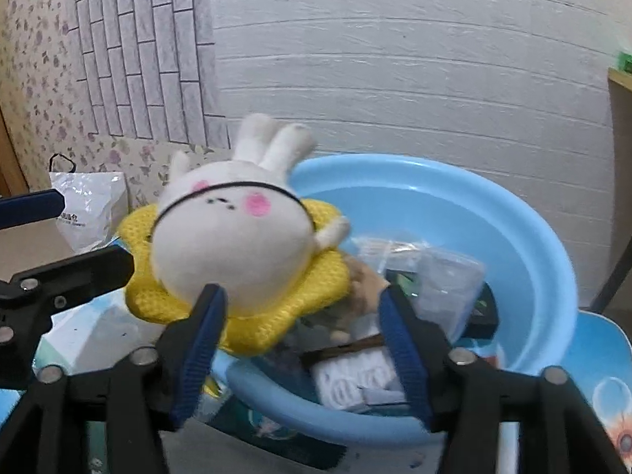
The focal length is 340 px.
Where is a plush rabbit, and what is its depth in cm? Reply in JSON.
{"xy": [231, 224], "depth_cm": 13.8}
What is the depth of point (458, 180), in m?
0.275
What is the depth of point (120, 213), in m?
1.151
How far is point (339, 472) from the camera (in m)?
0.156
